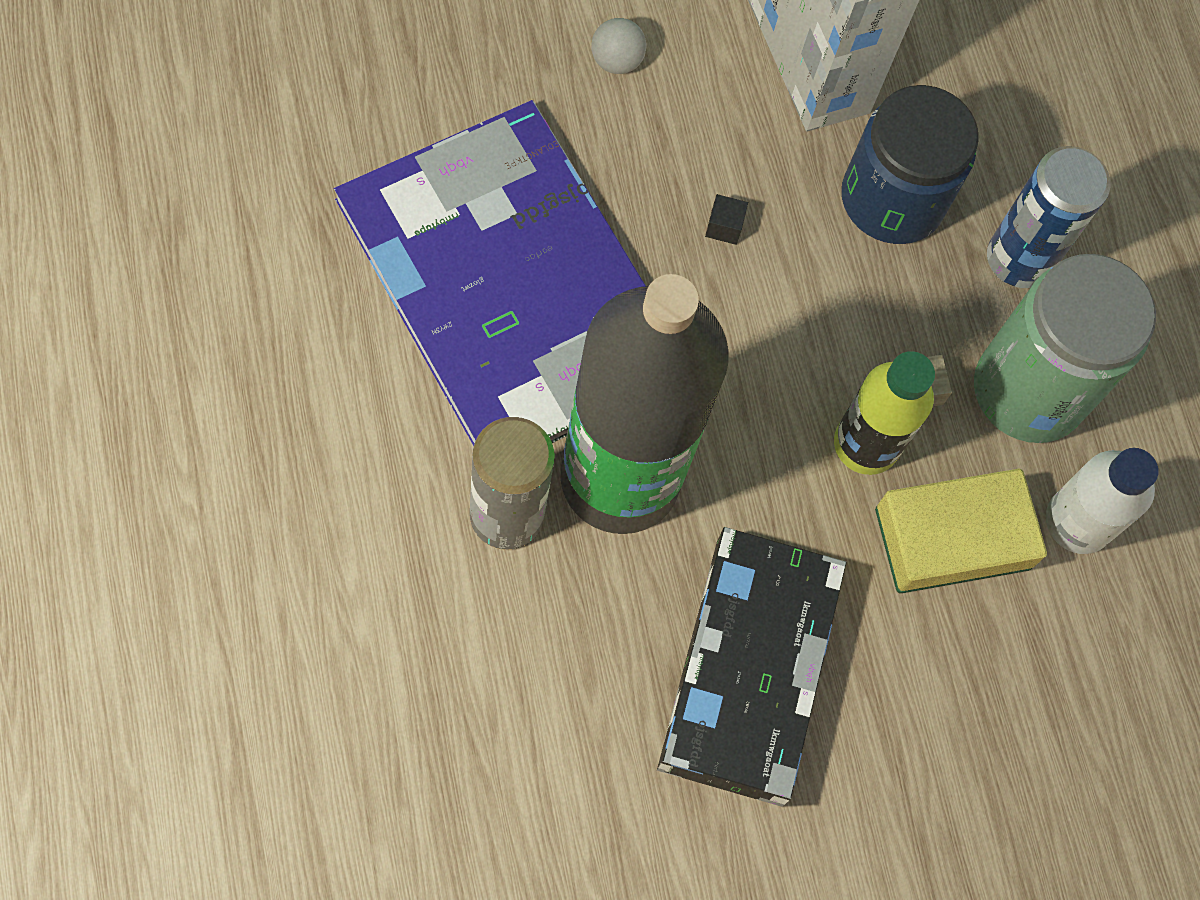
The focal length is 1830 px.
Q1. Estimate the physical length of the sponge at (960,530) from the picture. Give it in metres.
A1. 0.11 meters

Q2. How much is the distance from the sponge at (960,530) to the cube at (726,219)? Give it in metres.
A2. 0.29 meters

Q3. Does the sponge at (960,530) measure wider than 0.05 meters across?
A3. yes

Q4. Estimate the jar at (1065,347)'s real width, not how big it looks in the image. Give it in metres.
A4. 0.09 meters

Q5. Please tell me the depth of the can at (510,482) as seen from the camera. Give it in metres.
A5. 1.18 meters

